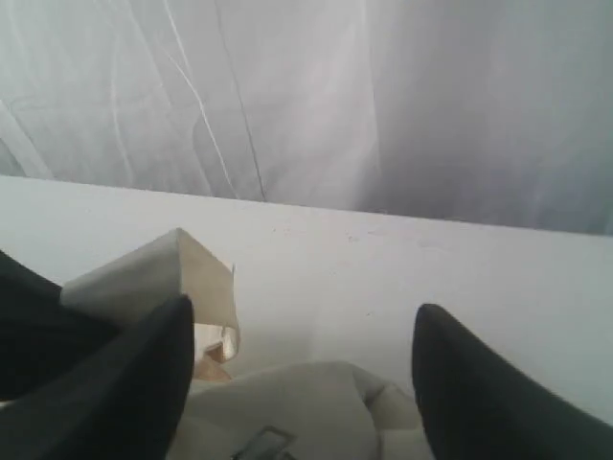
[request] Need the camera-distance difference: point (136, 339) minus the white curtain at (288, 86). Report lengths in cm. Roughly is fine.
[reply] -42 centimetres
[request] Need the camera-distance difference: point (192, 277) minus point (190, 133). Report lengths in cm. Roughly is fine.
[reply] -44 centimetres
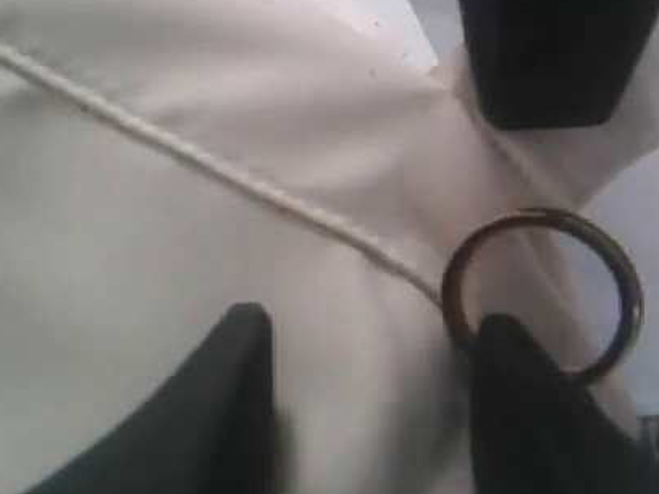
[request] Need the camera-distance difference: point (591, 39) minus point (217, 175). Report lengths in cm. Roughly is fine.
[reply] -2 centimetres
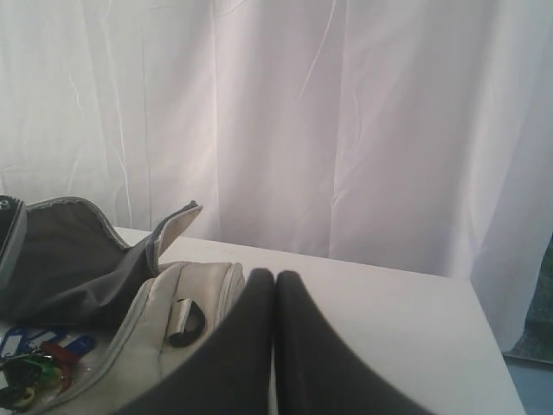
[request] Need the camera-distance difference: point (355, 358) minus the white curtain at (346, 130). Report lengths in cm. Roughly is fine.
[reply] -71 centimetres
